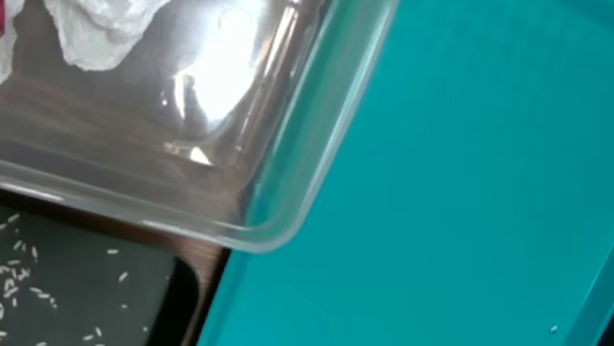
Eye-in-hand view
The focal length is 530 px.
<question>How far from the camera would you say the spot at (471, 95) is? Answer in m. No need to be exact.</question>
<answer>0.35</answer>
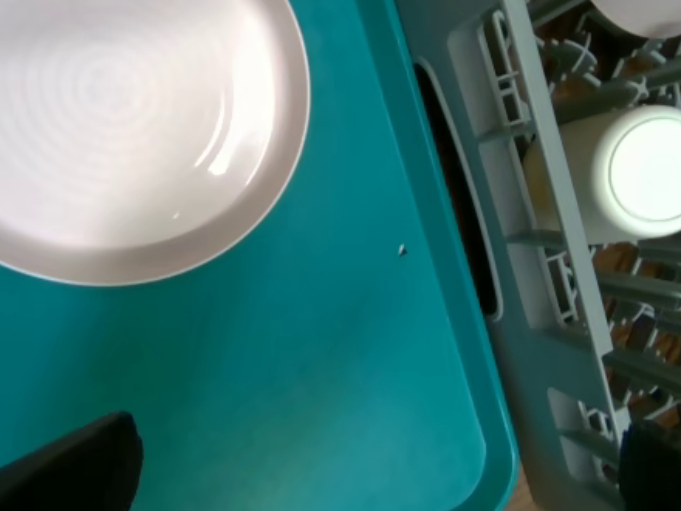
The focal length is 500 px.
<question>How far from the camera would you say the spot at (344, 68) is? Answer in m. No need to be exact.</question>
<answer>0.28</answer>
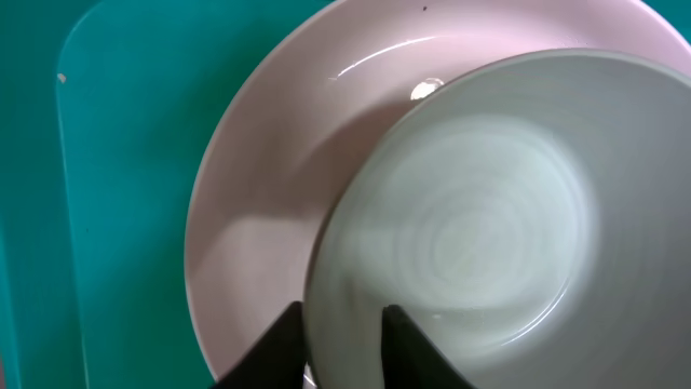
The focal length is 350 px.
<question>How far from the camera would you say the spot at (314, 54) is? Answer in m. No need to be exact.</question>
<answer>0.10</answer>
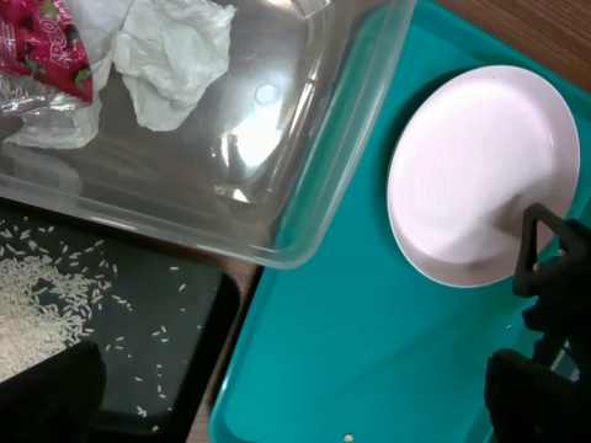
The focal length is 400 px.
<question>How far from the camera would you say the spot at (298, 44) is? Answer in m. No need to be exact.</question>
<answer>0.29</answer>
